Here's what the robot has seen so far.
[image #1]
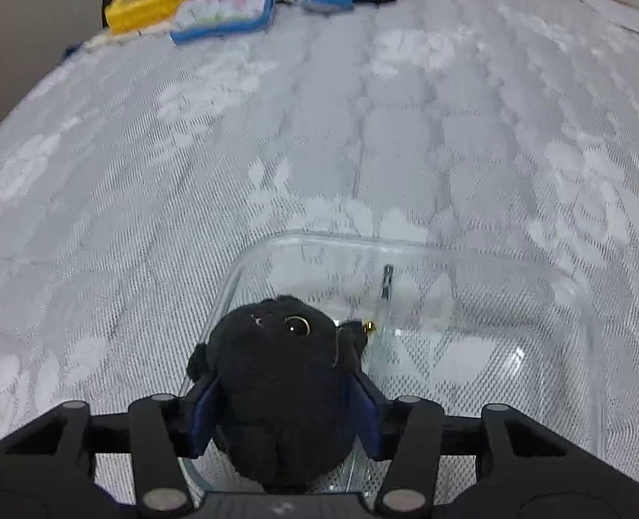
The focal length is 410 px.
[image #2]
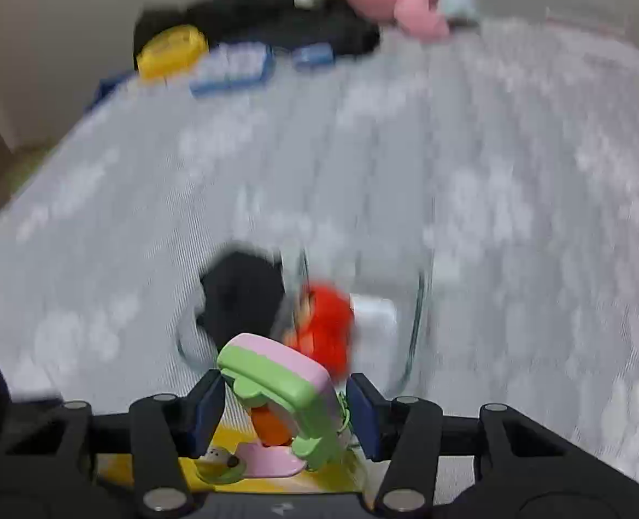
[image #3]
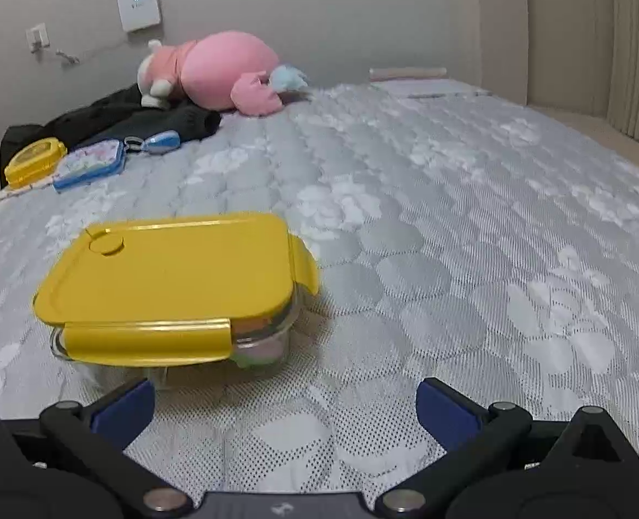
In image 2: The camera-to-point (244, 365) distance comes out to 13 centimeters.
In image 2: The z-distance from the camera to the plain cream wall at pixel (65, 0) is 116 centimeters.
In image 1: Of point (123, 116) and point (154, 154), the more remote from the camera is point (123, 116).
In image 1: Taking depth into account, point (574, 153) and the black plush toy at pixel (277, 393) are 36 centimeters apart.
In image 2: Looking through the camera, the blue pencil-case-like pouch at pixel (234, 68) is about 69 centimeters away.
